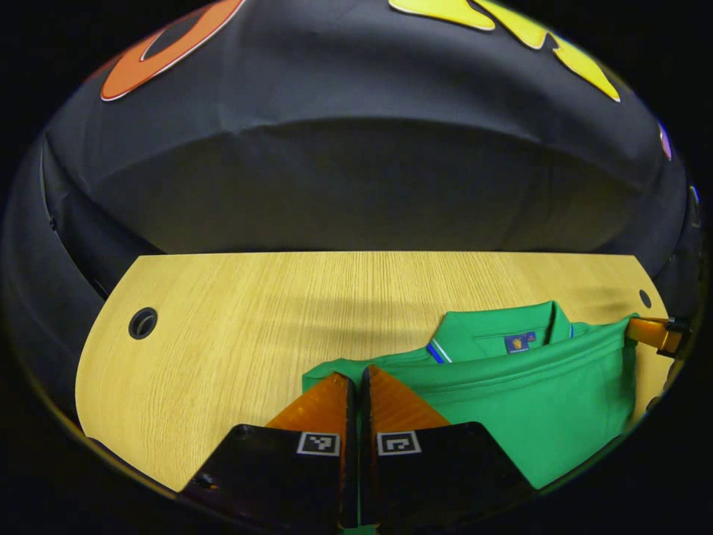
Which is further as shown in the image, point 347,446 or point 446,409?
point 446,409

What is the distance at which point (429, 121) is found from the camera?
168 millimetres

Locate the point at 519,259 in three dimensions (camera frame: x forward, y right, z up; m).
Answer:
(0.267, 0.220, 0.014)

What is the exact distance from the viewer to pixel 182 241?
27.6cm

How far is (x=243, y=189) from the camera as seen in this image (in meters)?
0.223

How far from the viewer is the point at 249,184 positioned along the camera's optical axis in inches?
8.62

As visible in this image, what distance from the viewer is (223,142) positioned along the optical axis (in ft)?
0.590

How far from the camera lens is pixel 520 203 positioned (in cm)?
22.1

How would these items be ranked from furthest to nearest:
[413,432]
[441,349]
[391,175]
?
[391,175], [441,349], [413,432]

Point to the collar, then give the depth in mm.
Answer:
(495,339), 183 mm

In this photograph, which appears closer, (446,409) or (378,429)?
(378,429)

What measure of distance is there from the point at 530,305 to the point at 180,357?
37.6 centimetres

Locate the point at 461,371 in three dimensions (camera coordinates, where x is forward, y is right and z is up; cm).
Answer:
(15.2, 8.0, -9.0)

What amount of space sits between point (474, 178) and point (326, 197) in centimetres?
15.5

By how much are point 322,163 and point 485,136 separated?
0.528ft

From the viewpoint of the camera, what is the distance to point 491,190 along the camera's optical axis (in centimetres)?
21.4

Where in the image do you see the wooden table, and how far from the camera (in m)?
(244, 328), 0.204 m

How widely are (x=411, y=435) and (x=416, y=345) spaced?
0.132 meters

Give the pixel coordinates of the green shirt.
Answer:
(542, 402)

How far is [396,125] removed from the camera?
0.174 m
